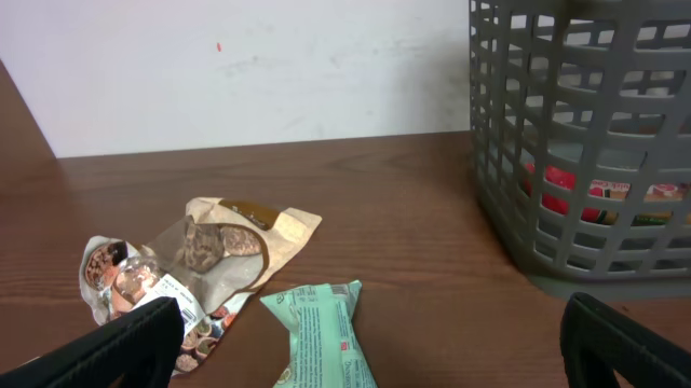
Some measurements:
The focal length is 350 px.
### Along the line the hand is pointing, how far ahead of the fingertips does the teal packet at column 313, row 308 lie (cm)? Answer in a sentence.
Along the tool axis, the teal packet at column 313, row 308 sits beyond the tool tip by 11.8 cm.

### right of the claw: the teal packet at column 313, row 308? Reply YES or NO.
NO

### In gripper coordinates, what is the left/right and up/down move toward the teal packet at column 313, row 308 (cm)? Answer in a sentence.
The sideways and vertical offset from the gripper's axis to the teal packet at column 313, row 308 is 2.4 cm left and 11.1 cm down.

